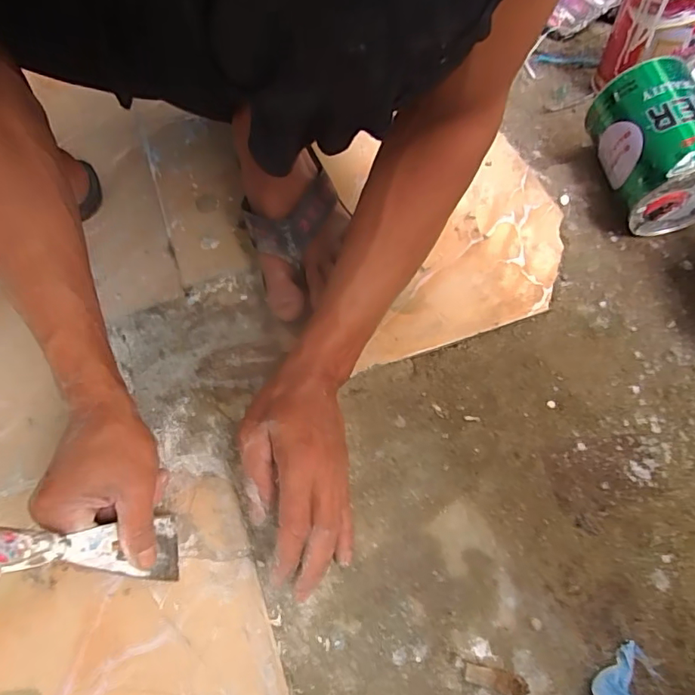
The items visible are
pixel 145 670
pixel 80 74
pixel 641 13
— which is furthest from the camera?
pixel 641 13

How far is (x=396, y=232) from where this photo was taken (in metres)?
0.376

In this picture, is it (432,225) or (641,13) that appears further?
(641,13)

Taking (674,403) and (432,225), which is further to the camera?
(674,403)

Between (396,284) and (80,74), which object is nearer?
(396,284)

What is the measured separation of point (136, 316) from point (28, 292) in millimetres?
142

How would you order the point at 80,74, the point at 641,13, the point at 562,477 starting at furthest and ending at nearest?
the point at 641,13 > the point at 80,74 > the point at 562,477

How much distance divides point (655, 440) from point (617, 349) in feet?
0.290

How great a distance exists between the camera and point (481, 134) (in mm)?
356

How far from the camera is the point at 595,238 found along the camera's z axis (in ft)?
1.703

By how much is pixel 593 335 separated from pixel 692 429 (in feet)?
0.371

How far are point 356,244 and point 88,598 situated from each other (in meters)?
0.337

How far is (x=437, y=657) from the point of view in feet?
1.092

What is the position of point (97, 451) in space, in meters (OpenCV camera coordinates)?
(-0.165, 0.069, 0.313)

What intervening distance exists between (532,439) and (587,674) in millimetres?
170

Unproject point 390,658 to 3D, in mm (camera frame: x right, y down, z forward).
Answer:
(31, 220, 333)

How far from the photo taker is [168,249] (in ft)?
1.655

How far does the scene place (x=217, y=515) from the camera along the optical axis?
14.88 inches

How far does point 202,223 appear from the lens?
518 millimetres

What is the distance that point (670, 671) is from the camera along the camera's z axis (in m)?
0.328

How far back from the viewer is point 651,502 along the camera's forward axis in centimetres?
38.4

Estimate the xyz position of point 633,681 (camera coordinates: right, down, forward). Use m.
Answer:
(0.198, 0.231, 0.328)

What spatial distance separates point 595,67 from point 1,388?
2.592 ft
